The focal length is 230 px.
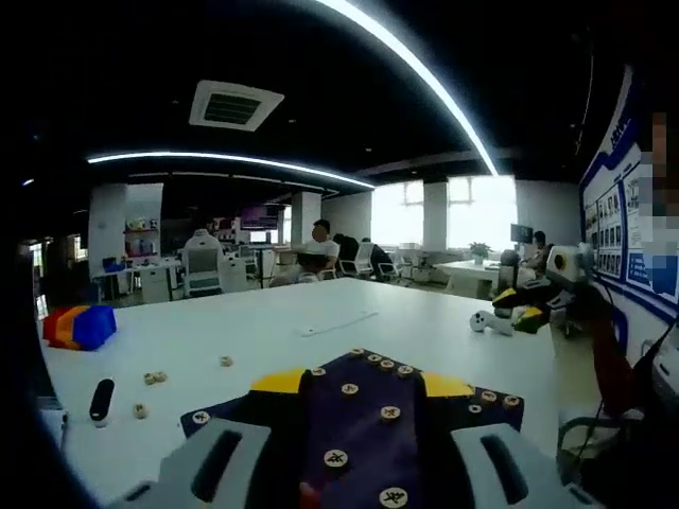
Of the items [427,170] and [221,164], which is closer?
[221,164]

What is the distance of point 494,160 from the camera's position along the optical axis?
10.537ft

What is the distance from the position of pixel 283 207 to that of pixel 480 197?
5458 millimetres

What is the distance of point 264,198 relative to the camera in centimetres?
594.0

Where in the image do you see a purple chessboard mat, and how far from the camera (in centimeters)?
[355, 429], 24.2 centimeters

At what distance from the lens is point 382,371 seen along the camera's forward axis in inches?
15.43

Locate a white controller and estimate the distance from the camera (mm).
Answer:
[488,321], 545 mm

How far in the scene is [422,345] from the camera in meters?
0.504

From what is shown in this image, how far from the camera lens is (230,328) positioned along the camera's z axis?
0.550 meters

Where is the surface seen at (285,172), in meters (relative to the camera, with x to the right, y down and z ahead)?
(-1.695, -2.460, 4.875)

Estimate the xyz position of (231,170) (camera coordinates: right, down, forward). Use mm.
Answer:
(-2785, -2323, 4095)

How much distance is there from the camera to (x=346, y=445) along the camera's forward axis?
213 millimetres

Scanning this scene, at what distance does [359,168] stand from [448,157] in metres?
2.014

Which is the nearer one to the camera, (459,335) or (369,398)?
(369,398)

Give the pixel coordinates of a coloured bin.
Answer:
(77, 326)

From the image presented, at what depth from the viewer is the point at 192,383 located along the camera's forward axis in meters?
0.284

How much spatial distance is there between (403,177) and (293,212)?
3.414 m

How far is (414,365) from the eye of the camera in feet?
1.362

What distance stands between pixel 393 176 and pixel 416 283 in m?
2.731

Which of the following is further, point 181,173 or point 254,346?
point 181,173
